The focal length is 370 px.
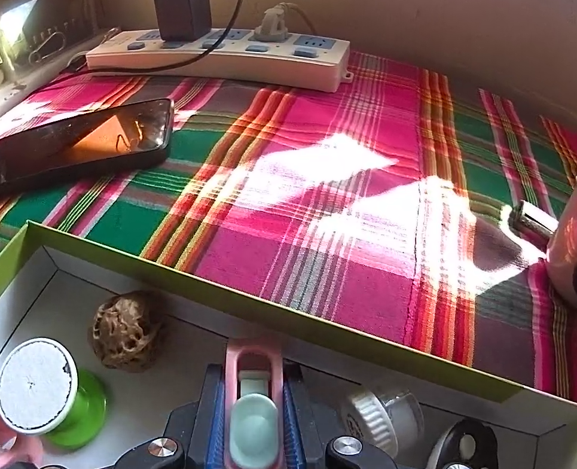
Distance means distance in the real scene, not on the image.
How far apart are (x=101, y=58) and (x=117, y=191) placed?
20.7 centimetres

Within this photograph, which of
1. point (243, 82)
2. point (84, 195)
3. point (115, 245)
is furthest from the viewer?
point (243, 82)

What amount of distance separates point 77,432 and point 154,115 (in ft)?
0.660

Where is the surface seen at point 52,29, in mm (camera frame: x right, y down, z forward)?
(-301, -291, 365)

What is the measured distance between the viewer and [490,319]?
0.151m

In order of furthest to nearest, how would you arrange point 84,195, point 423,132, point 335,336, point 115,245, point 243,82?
point 243,82, point 423,132, point 84,195, point 115,245, point 335,336

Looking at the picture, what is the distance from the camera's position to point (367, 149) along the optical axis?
8.99 inches

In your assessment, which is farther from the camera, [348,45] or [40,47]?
[40,47]

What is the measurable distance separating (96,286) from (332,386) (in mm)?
111

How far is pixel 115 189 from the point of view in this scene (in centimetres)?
19.6

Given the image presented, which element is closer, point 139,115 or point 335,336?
point 335,336

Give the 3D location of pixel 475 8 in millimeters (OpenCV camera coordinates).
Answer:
(204, -247, 302)

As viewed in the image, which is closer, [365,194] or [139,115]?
[365,194]

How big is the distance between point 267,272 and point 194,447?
96 millimetres

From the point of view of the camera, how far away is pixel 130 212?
0.183 m

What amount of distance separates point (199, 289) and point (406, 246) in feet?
0.347

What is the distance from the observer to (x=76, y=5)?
382mm

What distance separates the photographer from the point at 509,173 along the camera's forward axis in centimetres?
23.3

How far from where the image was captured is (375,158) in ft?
0.731

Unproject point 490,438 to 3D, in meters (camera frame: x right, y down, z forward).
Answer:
(0.072, 0.066, 0.099)

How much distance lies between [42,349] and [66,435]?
3.5 centimetres

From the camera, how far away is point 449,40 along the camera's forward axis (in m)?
0.340

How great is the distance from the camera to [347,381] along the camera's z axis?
0.126 meters
